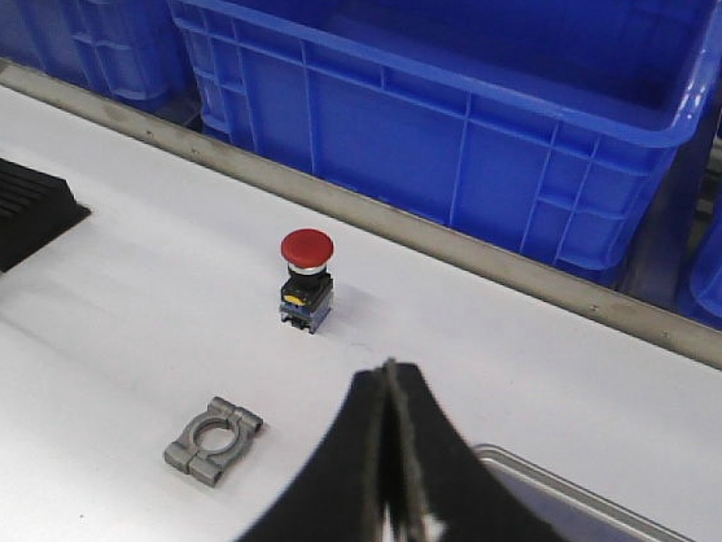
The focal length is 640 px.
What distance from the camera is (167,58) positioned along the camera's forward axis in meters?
0.639

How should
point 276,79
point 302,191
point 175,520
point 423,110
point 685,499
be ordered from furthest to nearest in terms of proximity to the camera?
point 302,191, point 276,79, point 423,110, point 685,499, point 175,520

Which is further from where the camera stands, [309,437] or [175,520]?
[309,437]

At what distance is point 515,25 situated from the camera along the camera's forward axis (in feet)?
2.315

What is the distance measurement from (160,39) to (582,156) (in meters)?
0.419

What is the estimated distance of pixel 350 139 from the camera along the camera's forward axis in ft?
1.764

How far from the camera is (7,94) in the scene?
71.9 cm

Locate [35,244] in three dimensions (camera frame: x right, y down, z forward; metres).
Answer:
(-0.273, -0.023, 0.548)

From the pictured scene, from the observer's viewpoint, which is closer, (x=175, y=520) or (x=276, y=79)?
(x=175, y=520)

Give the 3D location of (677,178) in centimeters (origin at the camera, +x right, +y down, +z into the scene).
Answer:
(29.3, -8.6, 58.5)

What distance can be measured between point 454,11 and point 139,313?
490mm

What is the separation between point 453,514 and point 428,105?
422mm

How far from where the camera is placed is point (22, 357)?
469 mm

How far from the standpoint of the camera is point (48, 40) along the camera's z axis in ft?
2.121

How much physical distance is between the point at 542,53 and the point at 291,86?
0.335m

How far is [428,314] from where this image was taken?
0.522 metres

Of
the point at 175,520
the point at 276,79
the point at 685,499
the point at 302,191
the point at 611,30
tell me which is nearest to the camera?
the point at 175,520

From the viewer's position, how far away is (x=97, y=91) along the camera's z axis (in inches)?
26.27

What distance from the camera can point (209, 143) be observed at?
0.623 meters

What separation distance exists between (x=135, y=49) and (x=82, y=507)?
1.337ft

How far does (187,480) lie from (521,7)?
1.901 feet

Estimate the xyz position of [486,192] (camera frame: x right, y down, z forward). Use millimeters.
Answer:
(101, -63, 506)

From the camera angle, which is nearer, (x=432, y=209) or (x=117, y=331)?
(x=117, y=331)
